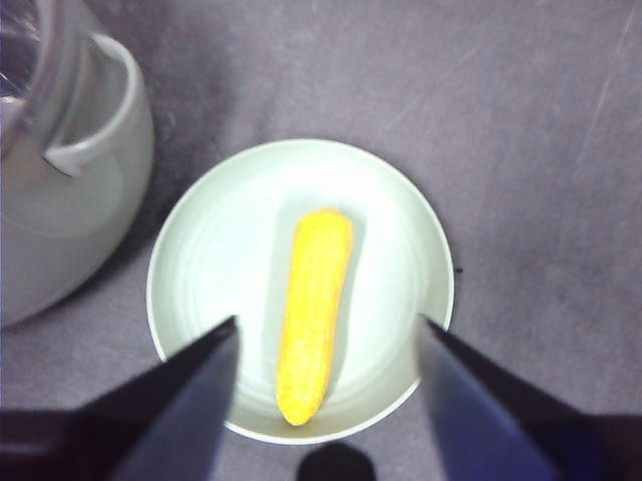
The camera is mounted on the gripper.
Query: in this photo, which way does the corn have to slide to end up at the pale green plate at <219, 265>: right or left?
Result: left
Query: With an aperture of 0.8 in, is the gripper too narrow for the corn? True or false?
Result: true
